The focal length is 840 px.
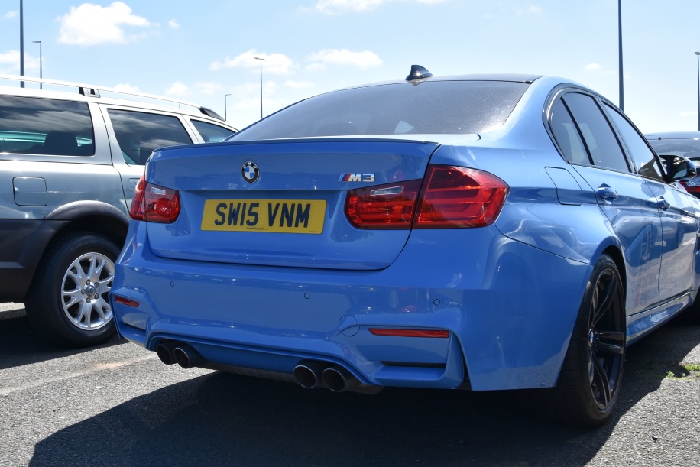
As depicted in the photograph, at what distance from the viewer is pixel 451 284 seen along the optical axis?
9.07 feet

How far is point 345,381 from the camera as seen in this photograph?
9.54 feet

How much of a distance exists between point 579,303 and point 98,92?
4.06 m

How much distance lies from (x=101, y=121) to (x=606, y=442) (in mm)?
4038

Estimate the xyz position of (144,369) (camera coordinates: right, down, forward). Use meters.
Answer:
(-1.14, 0.75, 4.65)

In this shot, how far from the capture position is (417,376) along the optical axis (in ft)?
9.32

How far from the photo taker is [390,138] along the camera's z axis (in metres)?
2.97

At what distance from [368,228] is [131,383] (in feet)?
6.71

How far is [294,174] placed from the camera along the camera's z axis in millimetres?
3038

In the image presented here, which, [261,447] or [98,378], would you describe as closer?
[261,447]

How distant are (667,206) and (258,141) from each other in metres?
2.57

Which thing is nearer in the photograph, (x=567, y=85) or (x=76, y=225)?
(x=567, y=85)

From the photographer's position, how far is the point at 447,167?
287 centimetres

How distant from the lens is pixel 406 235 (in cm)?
284

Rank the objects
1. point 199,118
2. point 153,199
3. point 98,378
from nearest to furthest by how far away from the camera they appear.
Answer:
point 153,199 < point 98,378 < point 199,118

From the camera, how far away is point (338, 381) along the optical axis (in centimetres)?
292

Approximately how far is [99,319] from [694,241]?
12.4 feet

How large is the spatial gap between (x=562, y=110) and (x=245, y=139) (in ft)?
4.76

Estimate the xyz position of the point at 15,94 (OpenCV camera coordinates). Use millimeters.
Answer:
(-2148, -894, 5350)

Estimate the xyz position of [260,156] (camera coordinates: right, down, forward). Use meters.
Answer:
(-0.34, -0.29, 3.14)

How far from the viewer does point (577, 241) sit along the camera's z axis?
324 centimetres

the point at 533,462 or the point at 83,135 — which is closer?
the point at 533,462

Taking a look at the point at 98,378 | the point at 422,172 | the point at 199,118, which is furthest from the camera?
the point at 199,118
